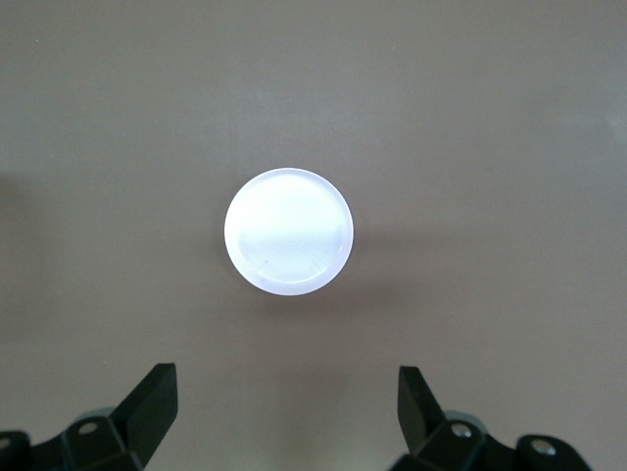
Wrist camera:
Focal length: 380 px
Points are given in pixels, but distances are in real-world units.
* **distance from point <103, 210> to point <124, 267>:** 89 millimetres
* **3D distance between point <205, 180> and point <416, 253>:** 330 millimetres
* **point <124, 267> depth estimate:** 562 millimetres
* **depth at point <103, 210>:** 549 millimetres
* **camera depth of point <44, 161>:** 536 millimetres
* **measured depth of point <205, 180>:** 546 millimetres
